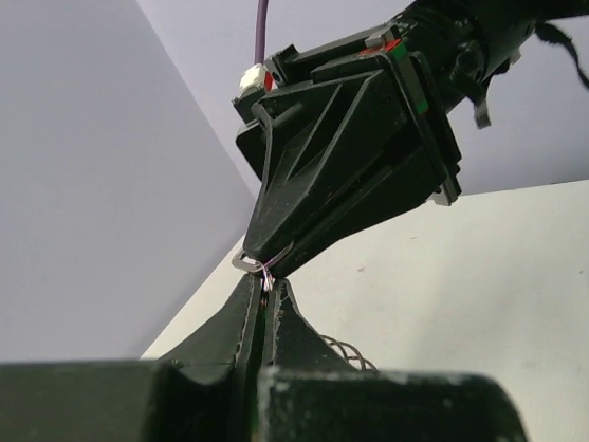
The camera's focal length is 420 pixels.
Ranking the spot at pixel x=319, y=110 and the spot at pixel x=114, y=179 by depth, the farther comes out as the spot at pixel x=114, y=179.
The spot at pixel x=429, y=131 appears at a camera distance of 0.166 m.
The z-distance from the camera to the spot at pixel x=517, y=122 is 0.659 m.
Seen from the camera, of the spot at pixel x=390, y=293 and the spot at pixel x=439, y=171 the further one is the spot at pixel x=390, y=293.
The range from the camera to the spot at pixel x=48, y=154 is 0.694 m.
The estimated distance from the spot at pixel x=390, y=293 to the spot at pixel x=439, y=171 is 0.455 m.
The direct distance between the spot at pixel x=114, y=179 and the spot at pixel x=48, y=154 works out to 0.123 m.
